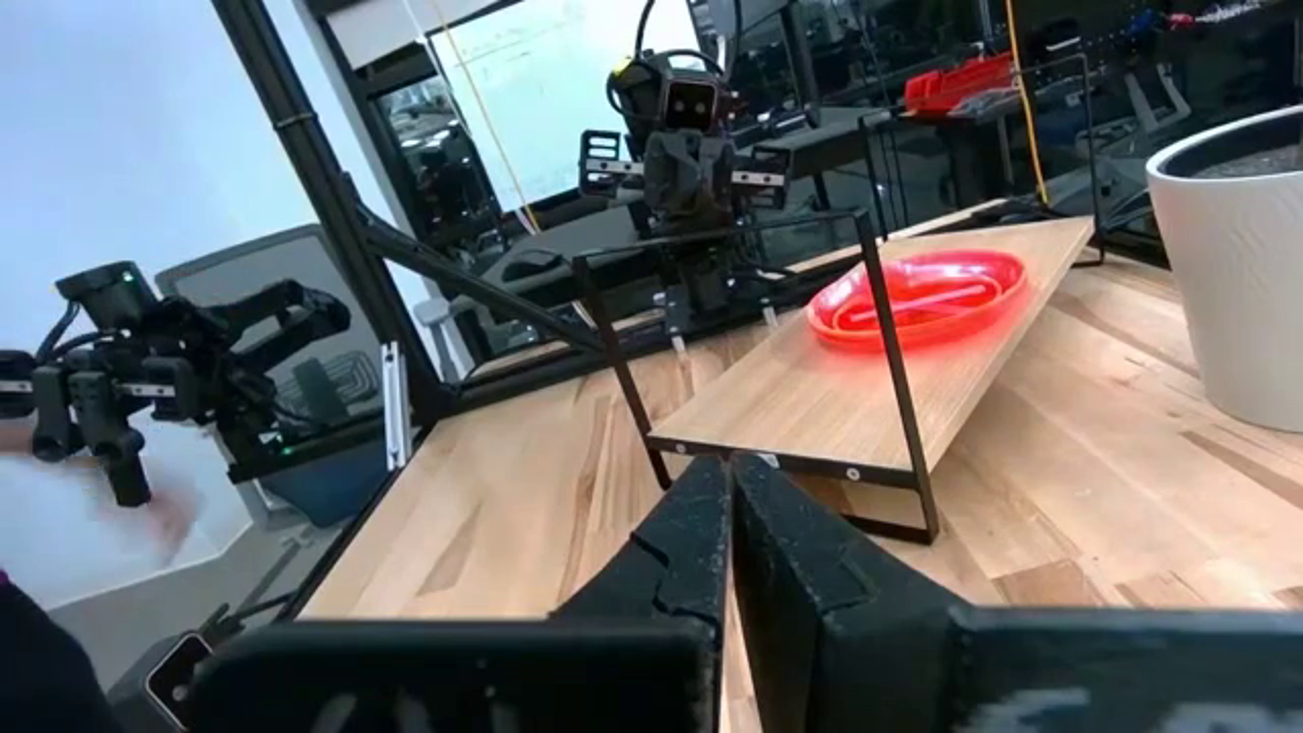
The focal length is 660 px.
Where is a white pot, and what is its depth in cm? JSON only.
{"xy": [1228, 216], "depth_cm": 29.9}
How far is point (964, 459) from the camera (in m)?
0.405
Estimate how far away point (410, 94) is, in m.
3.360
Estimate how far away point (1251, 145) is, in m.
0.364
